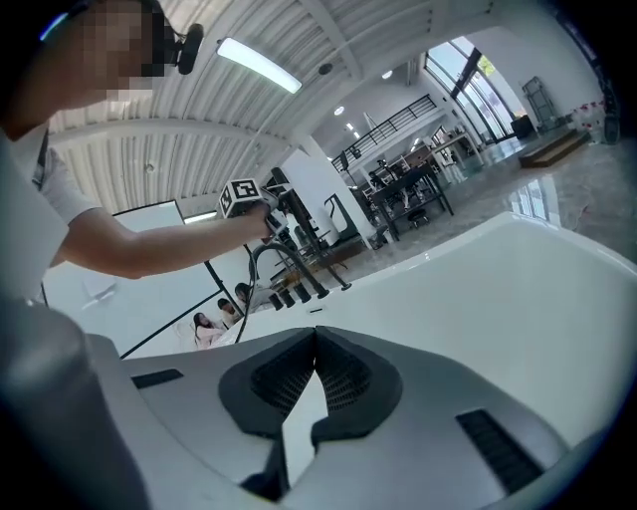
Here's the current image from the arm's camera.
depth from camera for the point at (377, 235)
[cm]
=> 255.3
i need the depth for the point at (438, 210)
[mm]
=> 2196
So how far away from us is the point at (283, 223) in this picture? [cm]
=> 35.4
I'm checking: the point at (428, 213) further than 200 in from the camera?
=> no
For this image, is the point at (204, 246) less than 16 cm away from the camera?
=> no
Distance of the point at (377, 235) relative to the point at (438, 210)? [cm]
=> 122.3
